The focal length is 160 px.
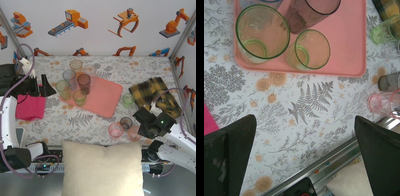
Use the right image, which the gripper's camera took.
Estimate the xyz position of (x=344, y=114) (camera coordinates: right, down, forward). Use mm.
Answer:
(130, 49, 485)

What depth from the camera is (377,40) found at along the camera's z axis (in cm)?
51.3

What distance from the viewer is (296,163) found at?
424 millimetres

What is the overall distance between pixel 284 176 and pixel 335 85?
285 mm

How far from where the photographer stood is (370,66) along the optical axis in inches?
20.61

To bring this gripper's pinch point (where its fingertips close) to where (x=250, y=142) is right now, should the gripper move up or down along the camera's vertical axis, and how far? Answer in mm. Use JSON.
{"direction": "down", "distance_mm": 18}

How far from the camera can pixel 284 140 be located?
1.345 ft

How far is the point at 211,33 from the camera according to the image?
0.34 meters

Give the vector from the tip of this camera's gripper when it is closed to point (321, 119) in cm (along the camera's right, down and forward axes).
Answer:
(5.4, 4.3, 30.4)

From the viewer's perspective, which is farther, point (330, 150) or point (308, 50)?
point (330, 150)

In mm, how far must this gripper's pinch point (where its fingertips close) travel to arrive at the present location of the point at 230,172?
74

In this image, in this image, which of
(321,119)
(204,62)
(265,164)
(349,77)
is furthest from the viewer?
(349,77)

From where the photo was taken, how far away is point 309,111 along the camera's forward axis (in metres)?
0.44

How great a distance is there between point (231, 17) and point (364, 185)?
48.3cm

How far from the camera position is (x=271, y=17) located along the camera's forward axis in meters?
0.26

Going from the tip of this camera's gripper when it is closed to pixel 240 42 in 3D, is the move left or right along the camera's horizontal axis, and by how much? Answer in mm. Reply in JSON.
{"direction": "left", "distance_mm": 92}

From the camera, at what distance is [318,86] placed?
447 millimetres

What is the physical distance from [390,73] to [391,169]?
0.51 meters

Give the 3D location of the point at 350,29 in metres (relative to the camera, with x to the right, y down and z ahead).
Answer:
(0.149, -0.210, 0.486)

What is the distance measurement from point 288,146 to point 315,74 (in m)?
0.20

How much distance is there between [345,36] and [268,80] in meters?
0.27

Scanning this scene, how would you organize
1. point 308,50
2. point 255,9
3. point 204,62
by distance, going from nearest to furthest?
point 255,9 < point 204,62 < point 308,50

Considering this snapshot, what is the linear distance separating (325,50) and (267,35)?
13.1 centimetres

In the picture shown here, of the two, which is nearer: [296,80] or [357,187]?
[357,187]

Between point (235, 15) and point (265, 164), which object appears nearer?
point (235, 15)

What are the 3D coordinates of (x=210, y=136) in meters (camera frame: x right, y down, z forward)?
(-0.053, 0.022, 0.092)

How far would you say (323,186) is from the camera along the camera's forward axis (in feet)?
1.49
